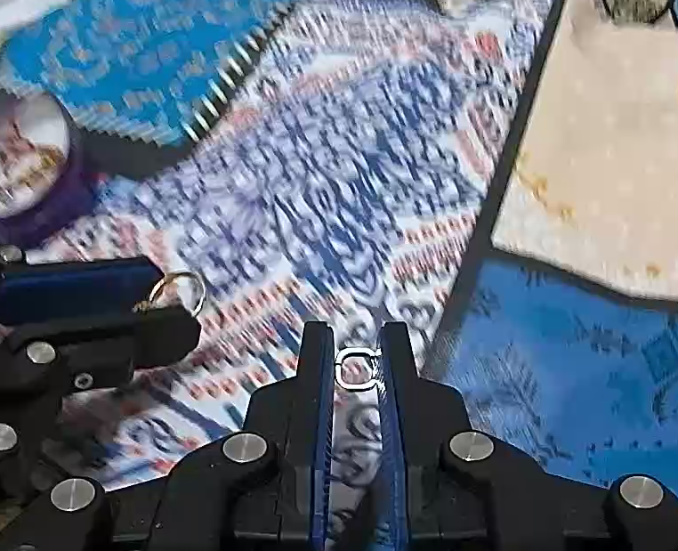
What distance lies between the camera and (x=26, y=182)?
0.234 m

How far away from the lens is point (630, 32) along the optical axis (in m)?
0.267

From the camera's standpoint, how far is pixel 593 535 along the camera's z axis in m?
0.066

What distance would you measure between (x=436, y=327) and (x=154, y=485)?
0.333 ft

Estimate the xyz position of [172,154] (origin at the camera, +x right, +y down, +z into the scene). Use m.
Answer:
(-0.087, -0.061, 0.272)

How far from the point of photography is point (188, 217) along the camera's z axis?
0.192 meters

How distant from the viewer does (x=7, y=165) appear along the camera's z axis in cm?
25.1

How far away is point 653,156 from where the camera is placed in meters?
0.208

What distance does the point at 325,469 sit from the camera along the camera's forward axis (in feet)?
0.272

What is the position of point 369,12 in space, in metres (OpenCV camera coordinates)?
(0.018, -0.157, 0.304)

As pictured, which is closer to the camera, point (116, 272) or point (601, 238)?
point (116, 272)

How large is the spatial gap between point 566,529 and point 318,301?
11.2 centimetres

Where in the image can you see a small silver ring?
(359,369)

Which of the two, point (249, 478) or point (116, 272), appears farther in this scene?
point (116, 272)

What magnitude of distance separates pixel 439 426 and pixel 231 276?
105 millimetres

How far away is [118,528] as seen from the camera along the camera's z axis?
0.228 feet

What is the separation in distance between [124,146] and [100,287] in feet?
0.513

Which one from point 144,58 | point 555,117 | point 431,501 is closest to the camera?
point 431,501
